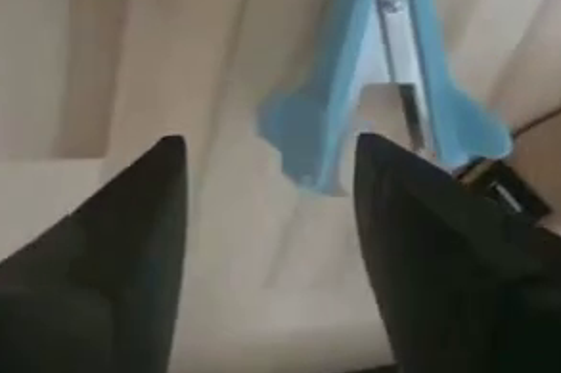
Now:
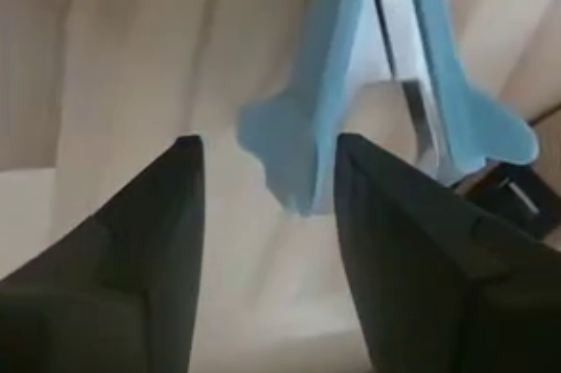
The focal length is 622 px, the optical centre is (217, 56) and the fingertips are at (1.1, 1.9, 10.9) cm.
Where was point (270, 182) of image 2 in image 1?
[285, 167]
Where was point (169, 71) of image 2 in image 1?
[203, 71]
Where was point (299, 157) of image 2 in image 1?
[310, 144]
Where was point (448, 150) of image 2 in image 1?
[436, 144]
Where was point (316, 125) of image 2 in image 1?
[326, 118]
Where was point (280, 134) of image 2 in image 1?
[294, 125]
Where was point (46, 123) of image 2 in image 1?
[100, 116]
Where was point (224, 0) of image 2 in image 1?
[252, 11]
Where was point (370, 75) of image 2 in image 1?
[372, 78]
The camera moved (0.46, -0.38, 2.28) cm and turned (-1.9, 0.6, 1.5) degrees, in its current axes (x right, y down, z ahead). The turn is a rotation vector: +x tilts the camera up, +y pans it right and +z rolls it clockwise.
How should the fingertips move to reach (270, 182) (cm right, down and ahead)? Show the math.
In image 1: (285, 167)
Lens distortion: small
With the camera's turn undone = (285, 167) rotated by (1.9, -0.6, -1.5) degrees = (281, 144)
Parallax in y = 144 - 182 = -38 px
Pixels from centre = 144 - 56 = 88 px
Depth = (focal length · move down - pixels from centre · move ahead) / parallax = (622 · (-0.38) - 88 · 2.28) / (-38) = (-236.36 - 200.64) / (-38) = -437 / (-38) = 11.5 cm
Right of the camera = (x - centre x) · depth / focal length = (270 - 217) · 11.5 / 622 = 1.0 cm
Down from the camera = (y - centre y) · depth / focal length = (182 - 56) · 11.5 / 622 = 2.3 cm
Offset = (right, down, depth) - fingertips = (1.0, 2.3, 11.5) - (1.1, 1.9, 10.9) = (-0.1, 0.4, 0.6) cm
Between the fingers? yes
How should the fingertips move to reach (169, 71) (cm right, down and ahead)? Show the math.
In image 1: (203, 71)
Lens distortion: small
With the camera's turn undone = (203, 71) rotated by (1.9, -0.6, -1.5) degrees = (197, 51)
Parallax in x = 197 - 169 = 28 px
Pixels from centre = 197 - 217 = -20 px
Depth = (focal length · move right - pixels from centre · move ahead) / parallax = (622 · 0.46 - (-20) · 2.28) / 28 = (286.12 - (-45.6)) / 28 = 331.72 / 28 = 11.8 cm
Right of the camera = (x - centre x) · depth / focal length = (169 - 217) · 11.8 / 622 = -0.9 cm
Down from the camera = (y - centre y) · depth / focal length = (71 - 56) · 11.8 / 622 = 0.3 cm
Offset = (right, down, depth) - fingertips = (-0.9, 0.3, 11.8) - (1.1, 1.9, 10.9) = (-2.0, -1.6, 0.9) cm
Between the fingers? maybe
